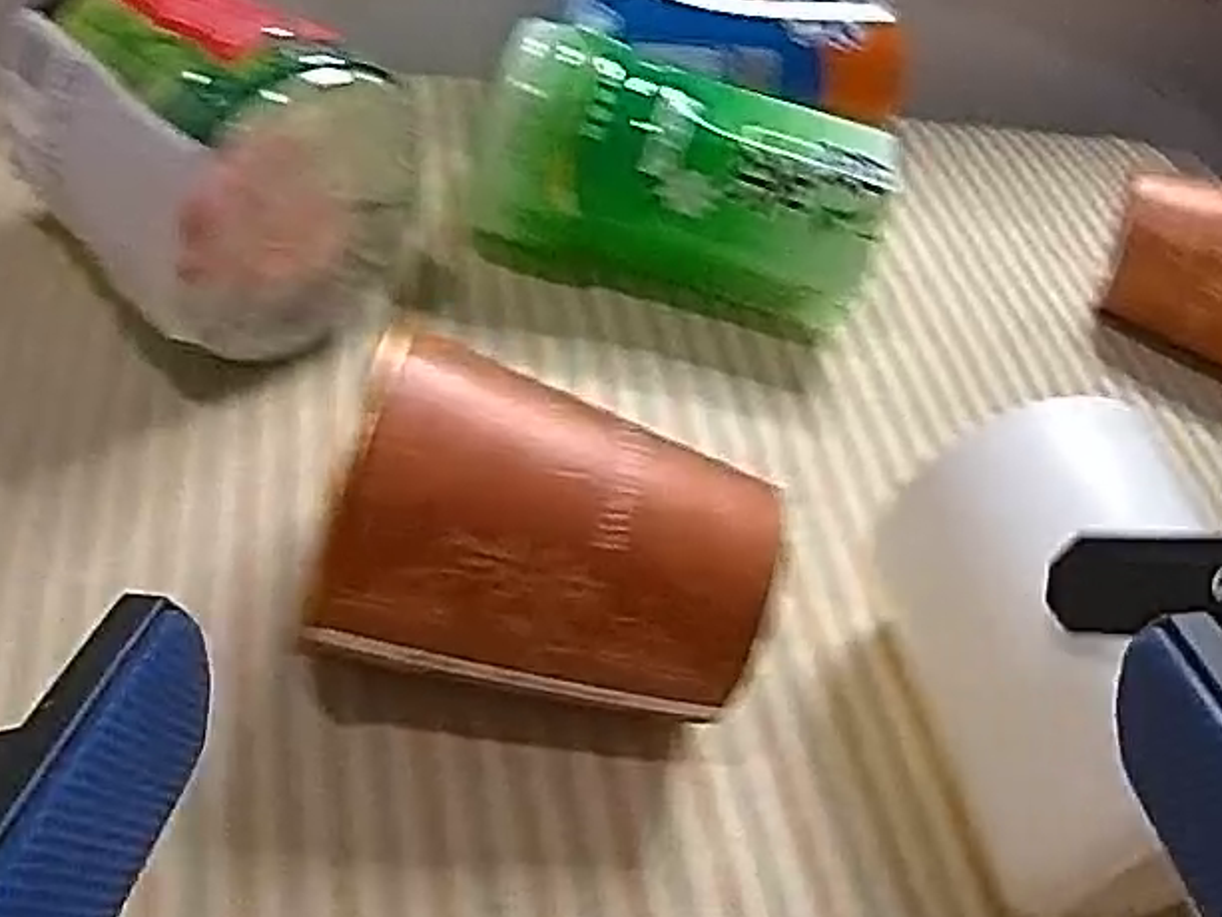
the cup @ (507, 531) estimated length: 8.3 centimeters
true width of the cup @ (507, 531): 5.7 centimeters
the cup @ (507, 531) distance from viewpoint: 21.5 centimeters
